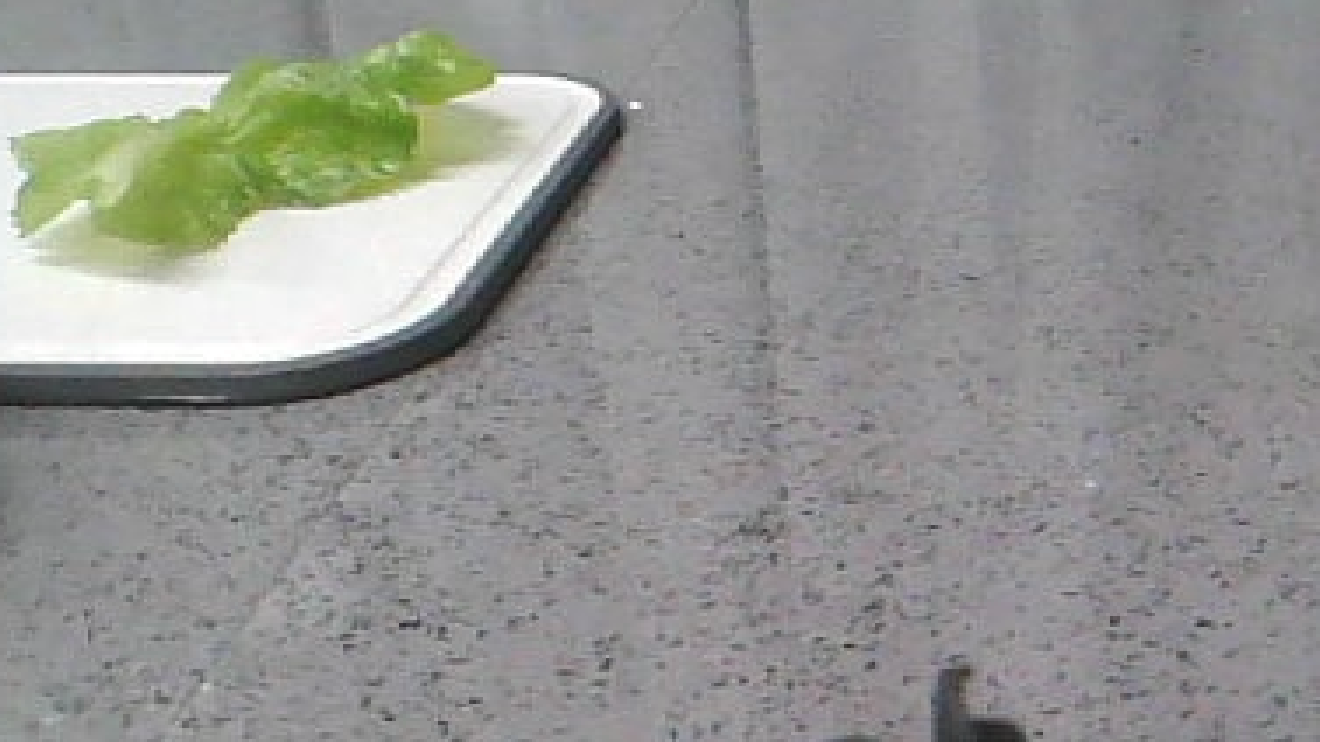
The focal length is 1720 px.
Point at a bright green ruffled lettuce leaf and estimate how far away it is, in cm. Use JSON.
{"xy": [299, 134], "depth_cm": 48.5}
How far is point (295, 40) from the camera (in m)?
0.668
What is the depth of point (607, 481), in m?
0.343
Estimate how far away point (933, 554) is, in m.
0.314
